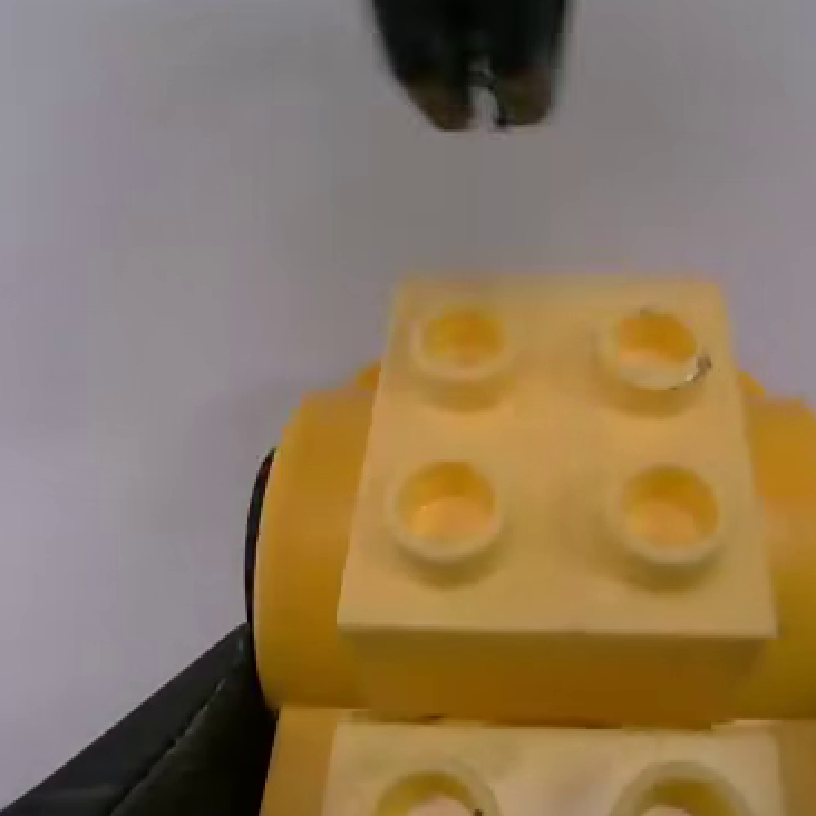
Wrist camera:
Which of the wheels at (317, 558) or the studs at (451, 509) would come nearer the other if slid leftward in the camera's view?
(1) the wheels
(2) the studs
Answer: 2
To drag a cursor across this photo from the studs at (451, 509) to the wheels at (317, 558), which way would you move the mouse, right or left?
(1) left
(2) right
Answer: 1
